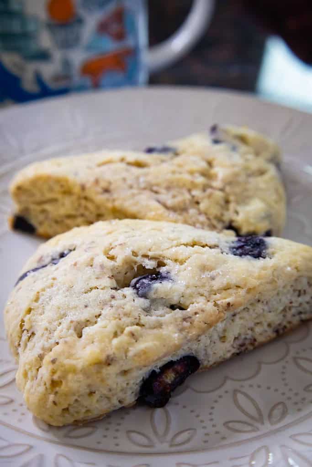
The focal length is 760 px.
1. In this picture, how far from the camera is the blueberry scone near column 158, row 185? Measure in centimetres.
25.1 centimeters
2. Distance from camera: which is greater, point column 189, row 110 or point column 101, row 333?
point column 189, row 110
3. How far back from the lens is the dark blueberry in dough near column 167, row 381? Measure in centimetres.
20.3 centimeters
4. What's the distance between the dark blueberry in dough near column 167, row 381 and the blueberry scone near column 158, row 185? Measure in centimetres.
7.3 centimeters
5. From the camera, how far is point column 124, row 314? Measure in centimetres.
20.4 centimeters
